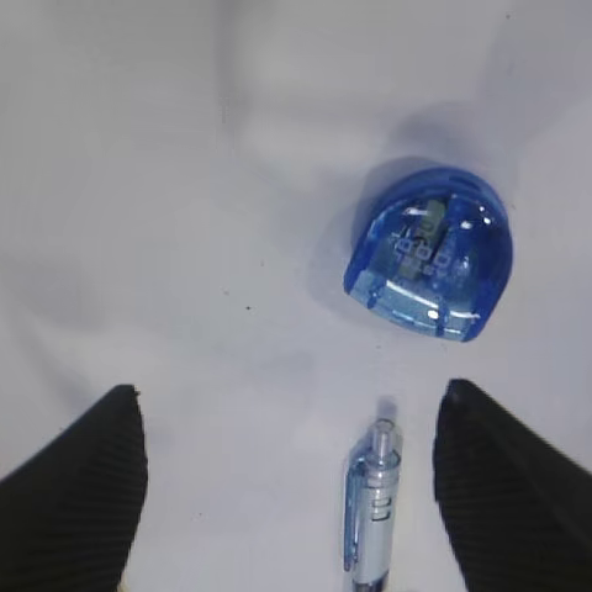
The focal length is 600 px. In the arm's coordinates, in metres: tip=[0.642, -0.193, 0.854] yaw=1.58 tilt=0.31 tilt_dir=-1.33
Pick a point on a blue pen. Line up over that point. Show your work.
Blue pen: at (369, 516)
Going straight down, the gripper lands at: (340, 271)
Error right in the picture ~ 0.016 m
Error up in the picture ~ -0.075 m
Picture right, in the arm's axes = (cos(yaw), sin(yaw)) = (cos(1.58), sin(1.58)) = (-0.009, 1.000)
Picture up, in the arm's axes = (-sin(yaw), cos(yaw)) = (-1.000, -0.009)
Move = error right * picture right + error up * picture up = 0.016 * (-0.009, 1.000) + (-0.075) * (-1.000, -0.009) = (0.075, 0.017) m
Goal = tip + move = (0.642, -0.193) + (0.075, 0.017) = (0.717, -0.176) m
Length of the move = sqrt(0.075**2 + 0.017**2) = 0.077 m
Already lined up (within 0.02 m)? 0.077 >= 0.02, so no
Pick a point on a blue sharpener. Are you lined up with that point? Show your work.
Blue sharpener: at (431, 265)
Going straight down, the gripper lands at: (340, 271)
Error right in the picture ~ 0.024 m
Error up in the picture ~ 0.014 m
Picture right, in the arm's axes = (cos(yaw), sin(yaw)) = (cos(1.58), sin(1.58)) = (-0.009, 1.000)
Picture up, in the arm's axes = (-sin(yaw), cos(yaw)) = (-1.000, -0.009)
Move = error right * picture right + error up * picture up = 0.024 * (-0.009, 1.000) + 0.014 * (-1.000, -0.009) = (-0.014, 0.024) m
Goal = tip + move = (0.642, -0.193) + (-0.014, 0.024) = (0.628, -0.169) m
Length of the move = sqrt((-0.014)**2 + 0.024**2) = 0.028 m
Lined up (within 0.02 m)? 0.028 >= 0.02, so no
